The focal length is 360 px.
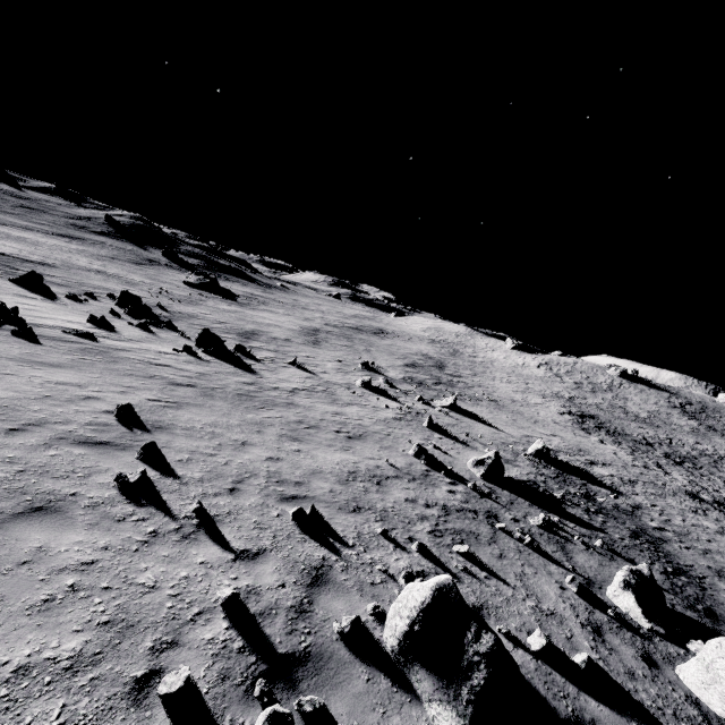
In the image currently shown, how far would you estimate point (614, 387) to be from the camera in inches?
2574

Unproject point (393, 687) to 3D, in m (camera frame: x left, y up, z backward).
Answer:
(-0.38, -4.00, -4.47)

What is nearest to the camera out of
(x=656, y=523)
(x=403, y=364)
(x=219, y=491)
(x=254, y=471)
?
(x=219, y=491)

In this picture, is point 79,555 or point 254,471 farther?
point 254,471

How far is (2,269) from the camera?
1081 inches

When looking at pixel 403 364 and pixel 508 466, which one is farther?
pixel 403 364

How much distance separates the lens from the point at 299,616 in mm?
4914

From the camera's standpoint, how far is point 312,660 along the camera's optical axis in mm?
4355

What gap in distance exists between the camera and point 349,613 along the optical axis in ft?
17.5

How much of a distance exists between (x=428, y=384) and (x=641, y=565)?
82.9 feet

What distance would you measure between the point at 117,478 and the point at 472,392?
35.5 metres

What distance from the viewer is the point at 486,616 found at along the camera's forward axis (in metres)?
6.62

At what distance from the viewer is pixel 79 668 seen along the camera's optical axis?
336 centimetres

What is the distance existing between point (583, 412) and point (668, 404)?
96.0 ft

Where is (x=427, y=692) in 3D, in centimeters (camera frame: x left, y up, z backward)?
(-79, -399, -438)

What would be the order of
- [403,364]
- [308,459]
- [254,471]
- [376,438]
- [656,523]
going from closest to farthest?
[254,471], [308,459], [376,438], [656,523], [403,364]

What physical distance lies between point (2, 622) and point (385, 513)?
7.10m

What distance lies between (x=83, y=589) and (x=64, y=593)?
0.18 metres

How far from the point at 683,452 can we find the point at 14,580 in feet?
180

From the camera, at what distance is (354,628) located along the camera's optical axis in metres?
4.90

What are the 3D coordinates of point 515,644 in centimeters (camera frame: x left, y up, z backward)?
(-264, -484, -623)

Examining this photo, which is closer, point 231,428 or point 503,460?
point 231,428

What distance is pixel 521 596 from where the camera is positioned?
780 cm
